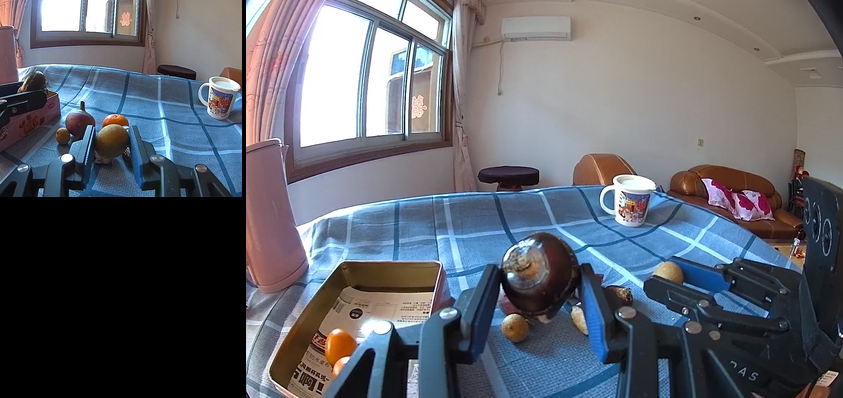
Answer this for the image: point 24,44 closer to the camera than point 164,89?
No
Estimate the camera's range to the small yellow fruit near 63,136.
The depth is 21.3 centimeters.
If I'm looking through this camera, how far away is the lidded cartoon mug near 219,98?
Around 31.7 centimeters.
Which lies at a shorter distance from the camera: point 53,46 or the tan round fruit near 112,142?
Going with the tan round fruit near 112,142.
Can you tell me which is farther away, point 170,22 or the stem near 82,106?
The farther one is point 170,22.
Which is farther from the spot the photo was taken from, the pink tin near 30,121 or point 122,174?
the pink tin near 30,121
